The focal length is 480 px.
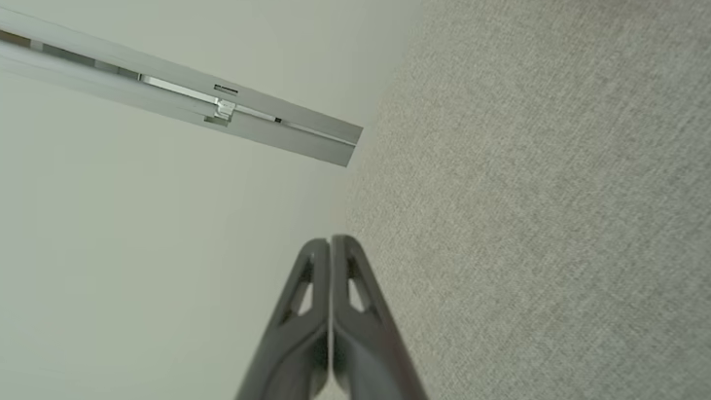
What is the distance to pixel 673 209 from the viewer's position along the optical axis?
0.160 meters

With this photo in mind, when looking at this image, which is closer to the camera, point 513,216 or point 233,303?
point 513,216

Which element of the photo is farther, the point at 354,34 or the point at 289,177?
the point at 289,177

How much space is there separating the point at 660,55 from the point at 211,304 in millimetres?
861

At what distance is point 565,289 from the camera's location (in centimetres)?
18.7

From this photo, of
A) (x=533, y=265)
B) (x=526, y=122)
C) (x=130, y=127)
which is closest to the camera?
(x=533, y=265)

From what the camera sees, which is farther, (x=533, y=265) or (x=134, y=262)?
(x=134, y=262)

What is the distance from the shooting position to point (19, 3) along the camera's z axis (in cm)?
59.5

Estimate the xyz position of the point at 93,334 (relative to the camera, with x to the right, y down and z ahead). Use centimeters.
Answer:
(-50.9, 26.2, 88.5)

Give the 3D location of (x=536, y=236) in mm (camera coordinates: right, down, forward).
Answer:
(75, 15, 206)

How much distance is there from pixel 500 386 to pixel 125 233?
0.743 m

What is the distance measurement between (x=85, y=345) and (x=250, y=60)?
649 millimetres

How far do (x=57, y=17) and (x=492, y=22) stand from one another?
0.599 meters

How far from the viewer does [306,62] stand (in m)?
0.714

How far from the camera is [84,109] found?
67.9 centimetres

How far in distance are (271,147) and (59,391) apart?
0.712 m

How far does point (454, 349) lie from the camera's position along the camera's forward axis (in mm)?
231

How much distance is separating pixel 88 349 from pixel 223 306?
11.33 inches

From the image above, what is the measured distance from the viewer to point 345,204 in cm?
42.3

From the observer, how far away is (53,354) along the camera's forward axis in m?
0.889

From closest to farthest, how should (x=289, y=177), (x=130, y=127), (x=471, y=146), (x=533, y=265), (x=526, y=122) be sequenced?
(x=533, y=265), (x=526, y=122), (x=471, y=146), (x=130, y=127), (x=289, y=177)

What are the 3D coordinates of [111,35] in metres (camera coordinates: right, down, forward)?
(-0.336, -0.227, 0.638)

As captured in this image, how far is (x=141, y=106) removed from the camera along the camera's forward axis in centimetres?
69.3
